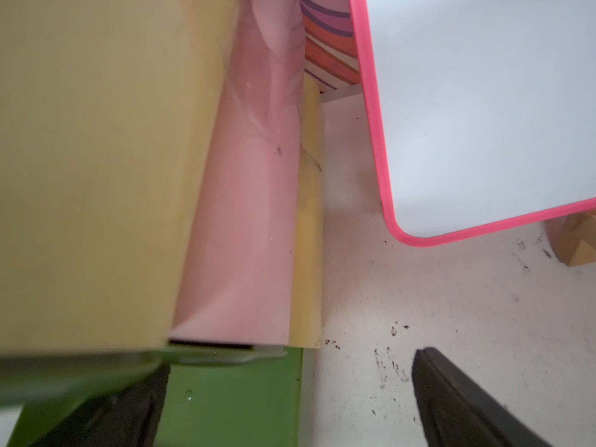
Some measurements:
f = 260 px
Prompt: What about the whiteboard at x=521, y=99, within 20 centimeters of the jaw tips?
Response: yes

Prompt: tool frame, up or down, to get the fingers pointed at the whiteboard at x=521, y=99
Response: up

